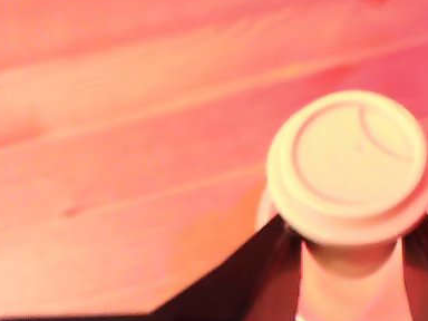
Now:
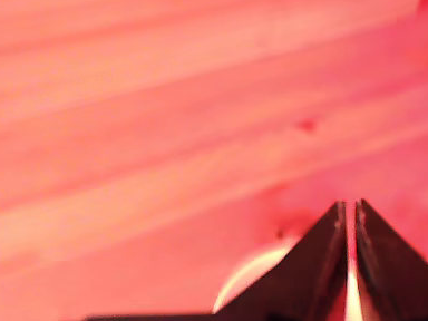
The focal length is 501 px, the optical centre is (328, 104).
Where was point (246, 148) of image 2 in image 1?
[300, 18]
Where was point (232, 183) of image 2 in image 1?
[281, 60]
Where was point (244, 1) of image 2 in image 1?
out of view
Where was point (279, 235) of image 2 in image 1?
hidden
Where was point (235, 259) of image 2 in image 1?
hidden
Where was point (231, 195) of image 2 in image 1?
[280, 75]
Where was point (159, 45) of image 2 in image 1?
out of view
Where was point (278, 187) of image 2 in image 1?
[338, 70]
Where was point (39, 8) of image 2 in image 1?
out of view
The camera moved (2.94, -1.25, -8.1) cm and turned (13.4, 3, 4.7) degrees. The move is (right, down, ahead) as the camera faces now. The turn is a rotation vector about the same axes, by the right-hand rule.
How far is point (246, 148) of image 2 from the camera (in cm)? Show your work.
In image 1: (300, 18)
Lens distortion: small
Corrected for the turn = (300, 18) rotated by (-13.4, -3, -4.7) degrees = (272, 139)
Disparity in x = 272 - 246 = 26 px
Pixels from centre = 272 - 328 = -56 px
Depth = (focal length · move right - pixels from centre · move ahead) / disparity = (501 · 2.94 - (-56) · (-8.1)) / 26 = (1472.94 - 453.6) / 26 = 1019.34 / 26 = 39.2 cm
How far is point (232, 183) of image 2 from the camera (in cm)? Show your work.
In image 1: (281, 60)
Lens distortion: small
Corrected for the turn = (281, 60) rotated by (-13.4, -3, -4.7) degrees = (255, 183)
Disparity in x = 255 - 232 = 23 px
Pixels from centre = 255 - 328 = -73 px
Depth = (focal length · move right - pixels from centre · move ahead) / disparity = (501 · 2.94 - (-73) · (-8.1)) / 23 = (1472.94 - 591.3) / 23 = 881.64 / 23 = 38.3 cm
